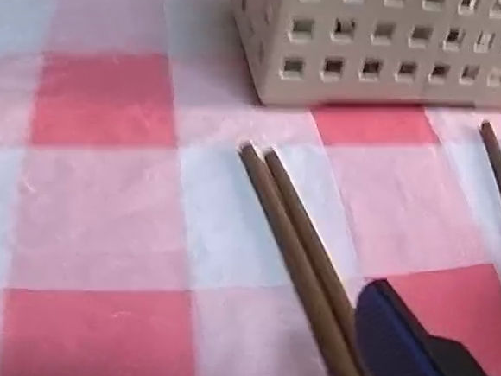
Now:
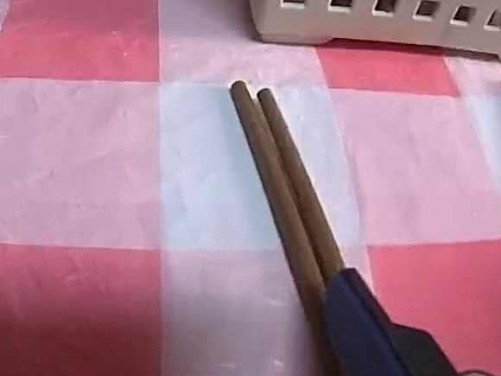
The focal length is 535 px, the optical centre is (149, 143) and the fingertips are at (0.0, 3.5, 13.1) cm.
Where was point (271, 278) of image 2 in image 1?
[283, 308]
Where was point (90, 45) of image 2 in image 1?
[114, 116]
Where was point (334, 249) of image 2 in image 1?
[337, 282]
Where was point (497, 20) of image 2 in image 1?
[470, 73]
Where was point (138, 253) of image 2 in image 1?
[172, 293]
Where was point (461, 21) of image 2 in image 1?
[438, 77]
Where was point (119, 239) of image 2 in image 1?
[154, 283]
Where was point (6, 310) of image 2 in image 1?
[59, 344]
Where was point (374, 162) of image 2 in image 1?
[367, 207]
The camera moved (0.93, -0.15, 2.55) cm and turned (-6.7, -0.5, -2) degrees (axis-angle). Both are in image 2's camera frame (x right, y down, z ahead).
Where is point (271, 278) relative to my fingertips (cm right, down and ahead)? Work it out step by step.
Same point in image 1: (283, 308)
Lens distortion: too large to triangulate
Depth by eye ≈ 13.2 cm
Right of the camera ≈ 3.1 cm
Down from the camera ≈ 3.5 cm
Offset = (right, down, depth) - fingertips = (3.1, 3.5, 13.2) - (0.0, 3.5, 13.1) = (3.1, 0.0, 0.1) cm
If I closed now, would that point be between the fingertips? maybe
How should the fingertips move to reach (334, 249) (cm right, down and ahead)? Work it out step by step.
Same point in image 1: (337, 282)
Lens distortion: too large to triangulate
Depth by eye ≈ 13.4 cm
Right of the camera ≈ 4.9 cm
Down from the camera ≈ 2.8 cm
Offset = (right, down, depth) - fingertips = (4.9, 2.8, 13.4) - (0.0, 3.5, 13.1) = (4.9, -0.7, 0.3) cm
If I closed now, would that point be between the fingertips? maybe
